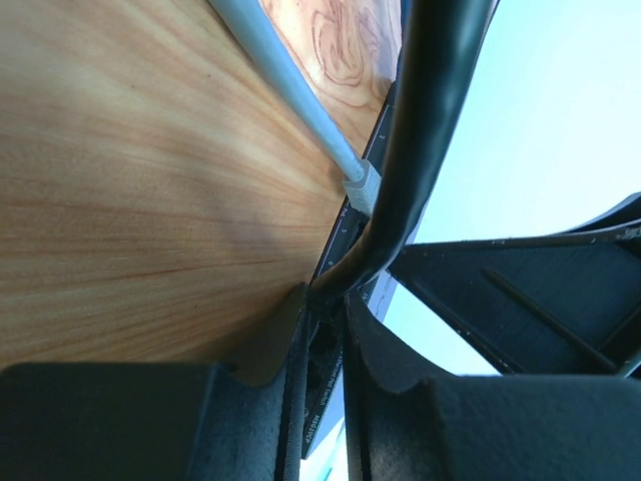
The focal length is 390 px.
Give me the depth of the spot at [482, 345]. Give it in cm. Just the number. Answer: 13.8
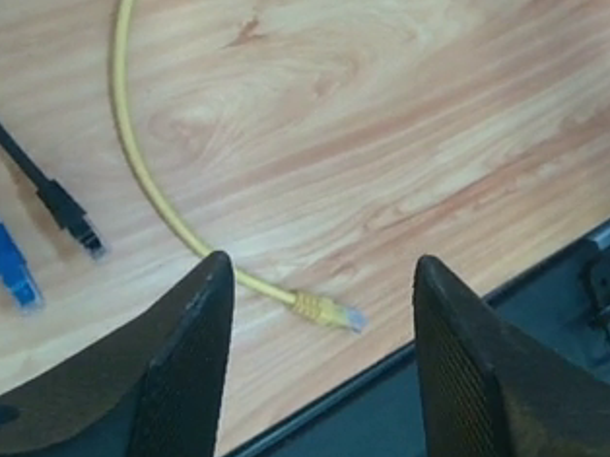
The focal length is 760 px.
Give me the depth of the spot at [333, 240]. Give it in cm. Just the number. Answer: 43.8
